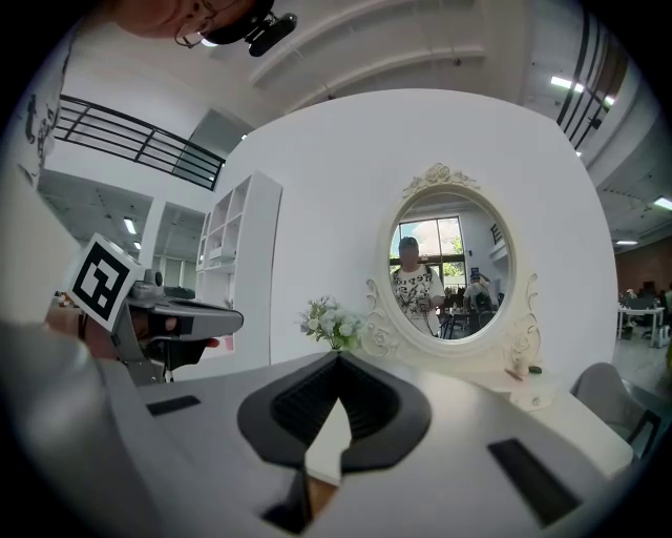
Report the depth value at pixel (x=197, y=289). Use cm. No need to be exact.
It's 126 cm away.
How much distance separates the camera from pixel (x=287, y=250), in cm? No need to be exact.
Close to 92 cm.
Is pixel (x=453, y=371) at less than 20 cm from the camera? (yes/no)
No.
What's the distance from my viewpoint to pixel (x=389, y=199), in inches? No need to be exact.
About 24 in.
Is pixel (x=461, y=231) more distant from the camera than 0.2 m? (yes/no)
Yes.
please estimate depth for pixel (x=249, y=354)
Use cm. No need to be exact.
It's about 81 cm away.
